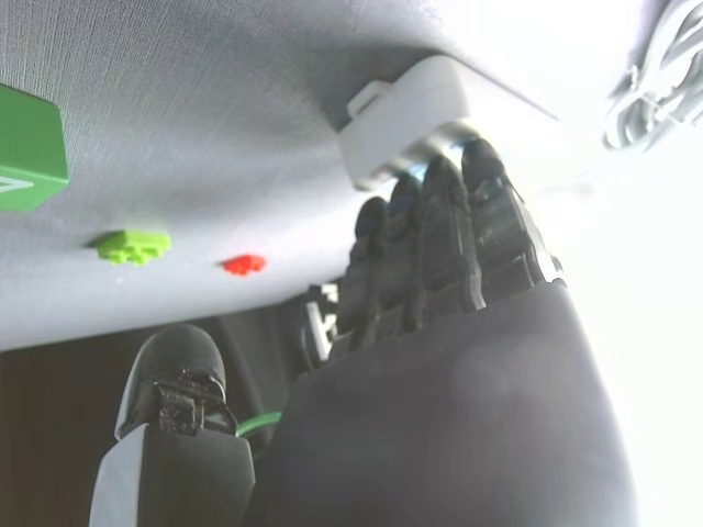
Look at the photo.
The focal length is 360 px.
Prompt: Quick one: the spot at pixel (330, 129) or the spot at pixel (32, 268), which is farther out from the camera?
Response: The spot at pixel (32, 268).

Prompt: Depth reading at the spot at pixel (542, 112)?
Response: 0.216 metres.

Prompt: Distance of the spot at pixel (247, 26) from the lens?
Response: 0.105 metres.

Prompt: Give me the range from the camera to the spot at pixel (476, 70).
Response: 0.160 metres.

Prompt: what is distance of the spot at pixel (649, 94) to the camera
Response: 0.210 metres.

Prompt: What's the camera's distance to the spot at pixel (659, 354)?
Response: 0.521 metres.

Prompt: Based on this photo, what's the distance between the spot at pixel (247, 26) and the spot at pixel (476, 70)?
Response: 0.102 metres.

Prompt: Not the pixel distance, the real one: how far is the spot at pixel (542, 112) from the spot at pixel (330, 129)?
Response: 0.134 metres.

